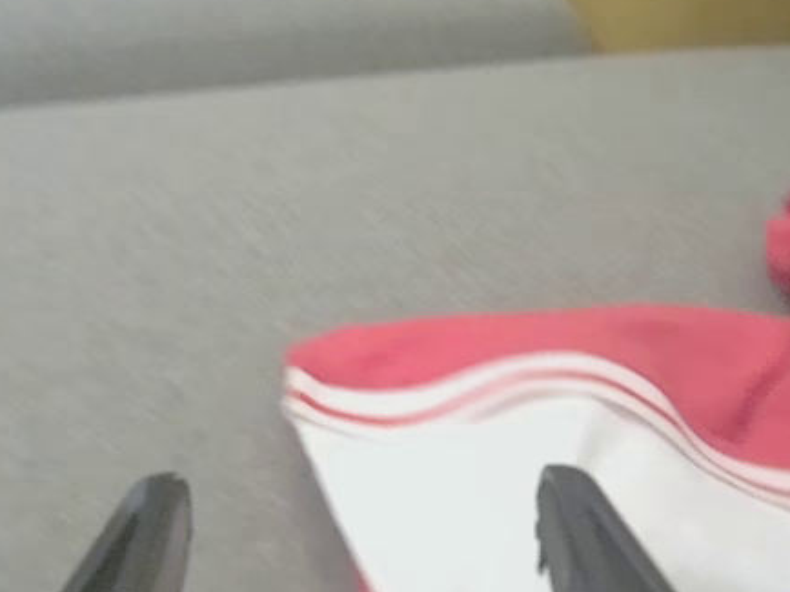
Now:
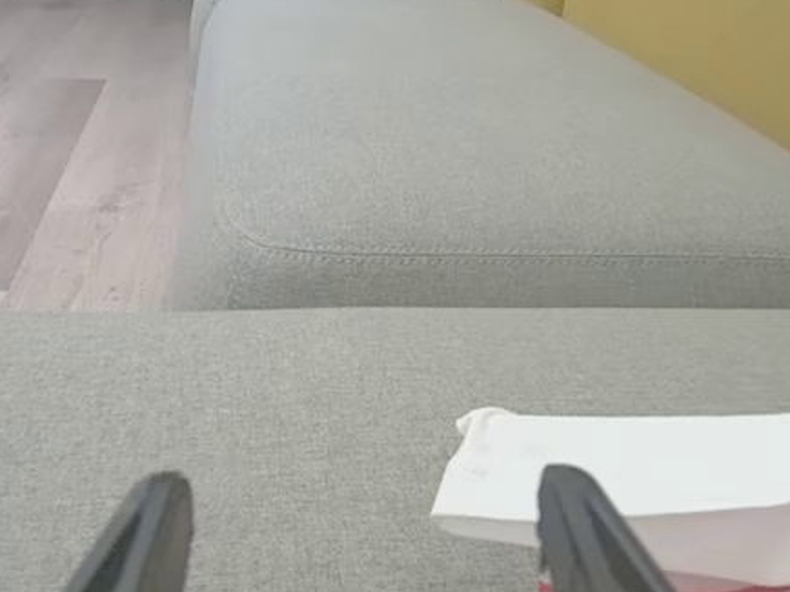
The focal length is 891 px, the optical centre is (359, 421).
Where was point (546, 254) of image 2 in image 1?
[203, 36]
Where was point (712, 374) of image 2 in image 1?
[341, 134]
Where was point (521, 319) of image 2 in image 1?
[150, 102]
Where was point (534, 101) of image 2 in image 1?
out of view
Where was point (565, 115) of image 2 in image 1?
out of view
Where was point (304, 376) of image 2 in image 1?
out of view
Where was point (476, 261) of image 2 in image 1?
[126, 51]
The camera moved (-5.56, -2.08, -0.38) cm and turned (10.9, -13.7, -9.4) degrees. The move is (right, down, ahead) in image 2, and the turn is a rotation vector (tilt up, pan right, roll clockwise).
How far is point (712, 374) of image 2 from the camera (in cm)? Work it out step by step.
Same point in image 1: (341, 134)
Lens distortion: small
Corrected for the turn = (341, 134) rotated by (-10.9, 13.7, 9.4) degrees = (587, 325)
Disparity in x = 587 − 712 = -125 px
Pixels from centre = 587 − 359 = 228 px
Depth = (focal length × move right − pixels from centre × move ahead) ÷ disparity = (891 × (-5.56) − 228 × (-0.38)) ÷ (-125) = (-4953.96 − (-86.64)) ÷ (-125) = -4867.32 ÷ (-125) = 38.9 cm
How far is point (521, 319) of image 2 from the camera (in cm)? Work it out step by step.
Same point in image 1: (150, 102)
Lens distortion: small
Corrected for the turn = (150, 102) rotated by (-10.9, 13.7, 9.4) degrees = (409, 277)
Disparity in x = 409 − 521 = -112 px
Pixels from centre = 409 − 359 = 50 px
Depth = (focal length × move right − pixels from centre × move ahead) ÷ disparity = (891 × (-5.56) − 50 × (-0.38)) ÷ (-112) = (-4953.96 − (-19)) ÷ (-112) = -4934.96 ÷ (-112) = 44.1 cm
